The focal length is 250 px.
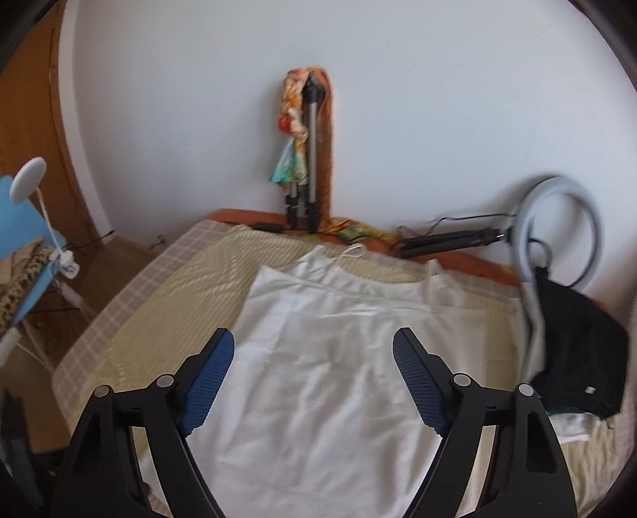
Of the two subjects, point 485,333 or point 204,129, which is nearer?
point 485,333

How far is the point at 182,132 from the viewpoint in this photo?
0.544 metres

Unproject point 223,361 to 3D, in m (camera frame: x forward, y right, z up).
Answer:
(0.093, -0.038, -0.041)

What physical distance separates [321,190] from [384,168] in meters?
0.129

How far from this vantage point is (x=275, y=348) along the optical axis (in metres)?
0.298

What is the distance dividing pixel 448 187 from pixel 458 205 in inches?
1.66

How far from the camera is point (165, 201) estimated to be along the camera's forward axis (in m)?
0.762

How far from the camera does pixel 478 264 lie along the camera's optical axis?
1.380 ft

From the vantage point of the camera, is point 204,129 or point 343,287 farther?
point 204,129

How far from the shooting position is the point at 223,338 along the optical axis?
95 mm

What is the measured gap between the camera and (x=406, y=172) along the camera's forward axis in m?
0.412

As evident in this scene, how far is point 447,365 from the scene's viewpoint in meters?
0.262

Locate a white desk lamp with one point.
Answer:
[28, 181]

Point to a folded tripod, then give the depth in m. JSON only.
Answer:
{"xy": [309, 159], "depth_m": 0.418}

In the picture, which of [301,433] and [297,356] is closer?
[301,433]

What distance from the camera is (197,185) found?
0.649 metres

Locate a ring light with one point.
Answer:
[557,227]

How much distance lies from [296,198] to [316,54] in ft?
0.978

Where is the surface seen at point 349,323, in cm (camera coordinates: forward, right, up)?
(32.2, 4.8, -8.0)

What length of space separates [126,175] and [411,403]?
1.197 meters

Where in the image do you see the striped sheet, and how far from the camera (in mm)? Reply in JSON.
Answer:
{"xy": [191, 287], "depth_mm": 397}
